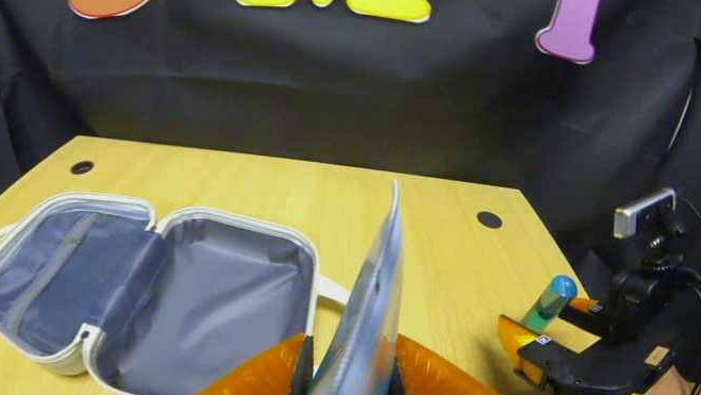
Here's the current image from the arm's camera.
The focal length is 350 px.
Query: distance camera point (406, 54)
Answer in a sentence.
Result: Seen from the camera, point (406, 54) lies at a depth of 53.1 cm.
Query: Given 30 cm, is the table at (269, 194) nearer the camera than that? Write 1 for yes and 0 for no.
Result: 0
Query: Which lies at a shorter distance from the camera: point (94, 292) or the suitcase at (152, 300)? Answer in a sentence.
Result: Of point (94, 292) and the suitcase at (152, 300), nearest the camera position is point (94, 292).
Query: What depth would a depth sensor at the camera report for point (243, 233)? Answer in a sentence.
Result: From where the picture was taken, point (243, 233) is about 41.6 cm away.
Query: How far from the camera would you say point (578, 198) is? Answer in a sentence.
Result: The depth of point (578, 198) is 69.2 cm.
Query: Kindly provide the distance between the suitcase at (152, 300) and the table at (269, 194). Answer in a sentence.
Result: Measured in 3D, the distance from the suitcase at (152, 300) to the table at (269, 194) is 31.0 cm.
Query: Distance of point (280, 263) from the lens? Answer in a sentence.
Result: In camera coordinates, point (280, 263) has a depth of 42.4 cm.
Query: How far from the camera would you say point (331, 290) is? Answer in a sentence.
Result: From the lens, point (331, 290) is about 38.3 cm away.
